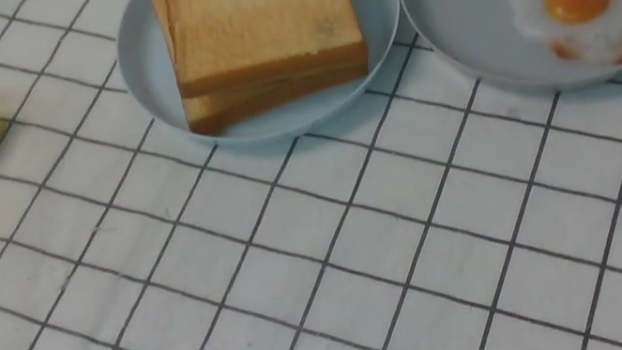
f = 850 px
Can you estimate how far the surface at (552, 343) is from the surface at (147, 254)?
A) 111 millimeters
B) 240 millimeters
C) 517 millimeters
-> B
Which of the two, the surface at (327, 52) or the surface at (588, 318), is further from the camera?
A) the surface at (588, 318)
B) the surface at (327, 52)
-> B
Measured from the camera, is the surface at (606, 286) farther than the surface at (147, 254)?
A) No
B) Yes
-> A
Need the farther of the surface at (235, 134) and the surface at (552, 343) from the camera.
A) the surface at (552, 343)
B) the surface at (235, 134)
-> B
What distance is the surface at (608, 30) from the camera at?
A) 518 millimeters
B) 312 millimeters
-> A
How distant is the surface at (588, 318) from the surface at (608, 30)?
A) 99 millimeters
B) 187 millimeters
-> B
